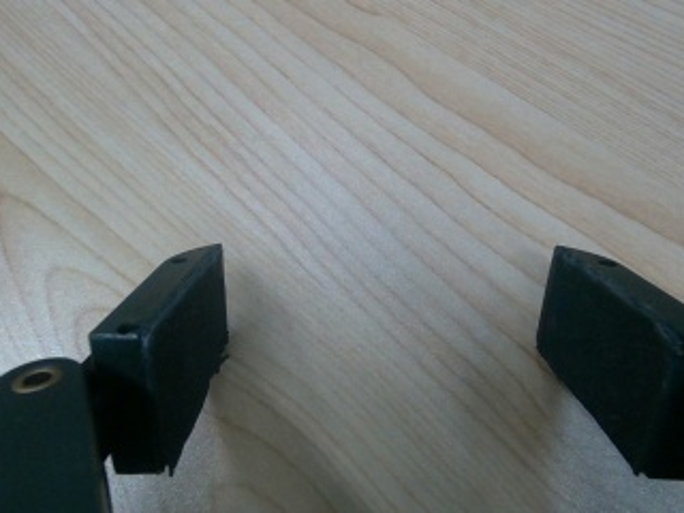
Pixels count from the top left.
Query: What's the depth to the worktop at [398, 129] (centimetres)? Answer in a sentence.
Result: That's 13.6 centimetres.
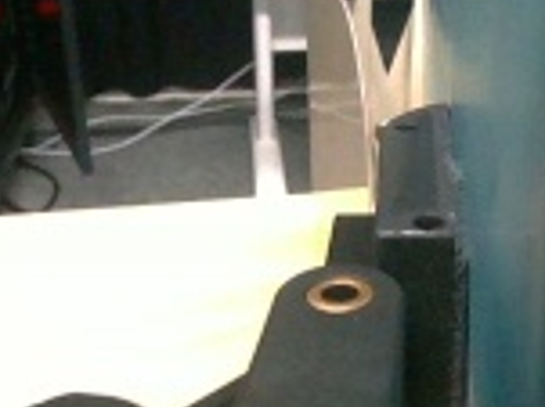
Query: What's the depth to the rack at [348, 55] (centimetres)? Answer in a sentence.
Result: That's 22.2 centimetres.
